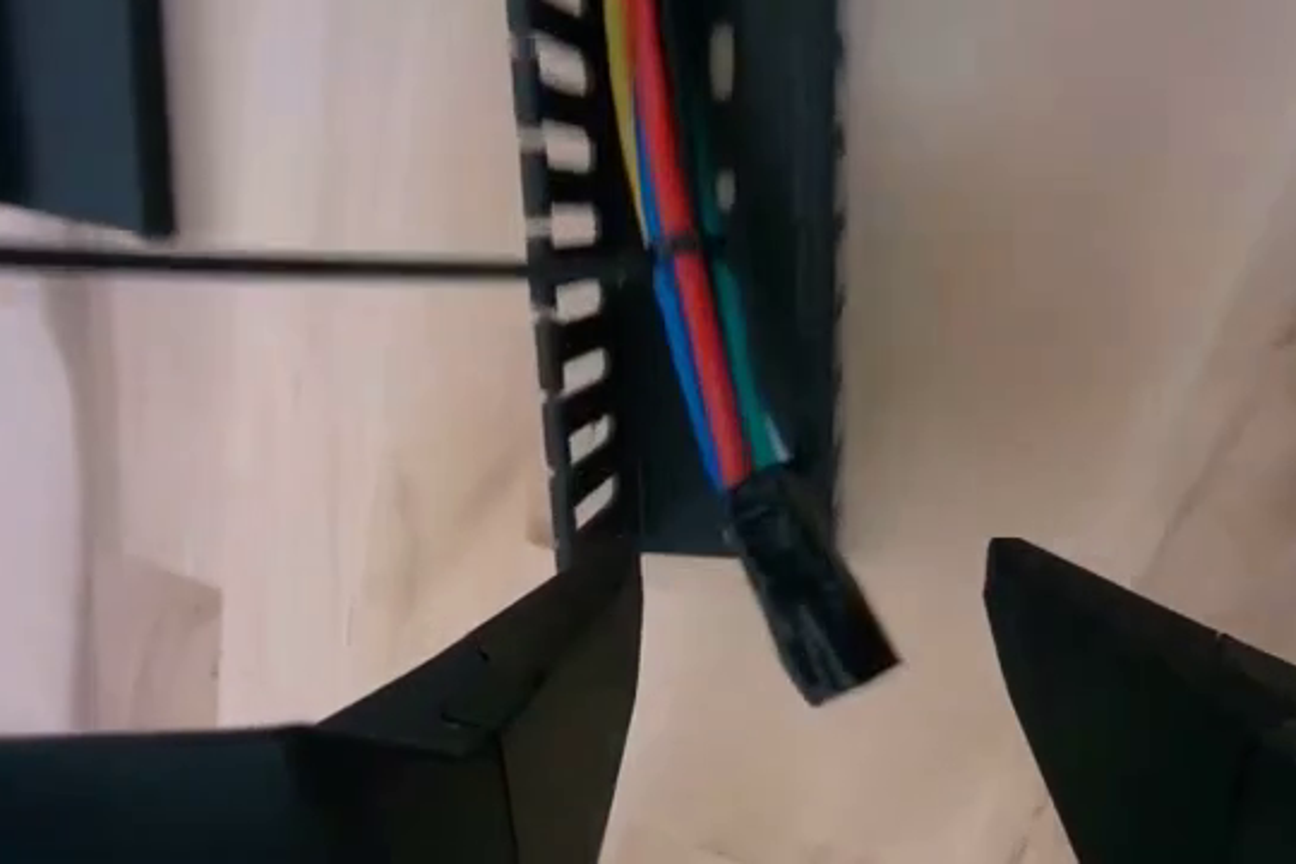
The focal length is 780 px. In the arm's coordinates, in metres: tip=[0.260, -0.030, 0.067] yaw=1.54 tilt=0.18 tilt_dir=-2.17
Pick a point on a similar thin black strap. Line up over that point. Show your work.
Similar thin black strap: at (246, 260)
Going straight down, the gripper lands at: (845, 440)
Error right in the image ~ -0.154 m
Error up in the image ~ 0.041 m
Image right, in the arm's axes = (cos(yaw), sin(yaw)) = (cos(1.54), sin(1.54)) = (0.031, 1.000)
Image up, in the arm's axes = (-sin(yaw), cos(yaw)) = (-1.000, 0.031)
Move = error right * image right + error up * image up = -0.154 * (0.031, 1.000) + 0.041 * (-1.000, 0.031) = (-0.046, -0.153) m
Target = tip + move = (0.260, -0.030) + (-0.046, -0.153) = (0.214, -0.183) m
Length of the move = sqrt((-0.046)**2 + (-0.153)**2) = 0.160 m
Lined up already (within 0.02 m)? 0.160 >= 0.02, so no
